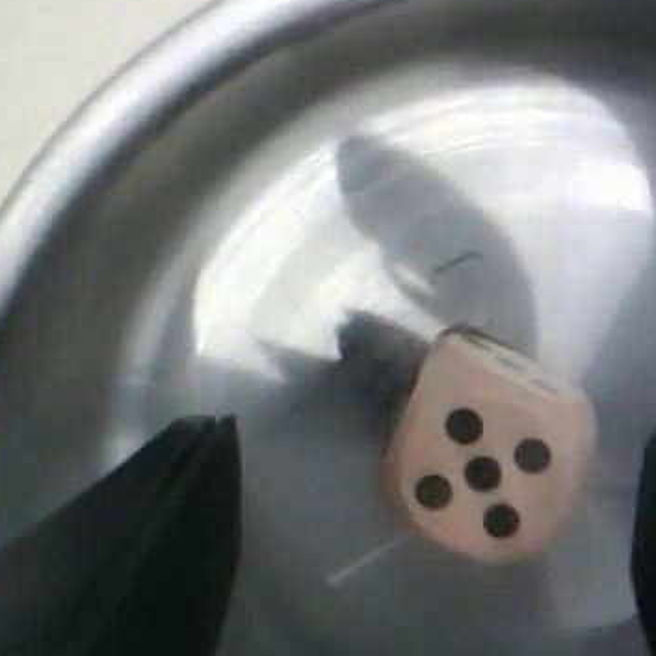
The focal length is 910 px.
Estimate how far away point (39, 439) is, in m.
0.14
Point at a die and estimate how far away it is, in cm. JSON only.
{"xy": [493, 439], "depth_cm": 13.7}
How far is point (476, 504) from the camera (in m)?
0.14
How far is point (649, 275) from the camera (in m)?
0.17
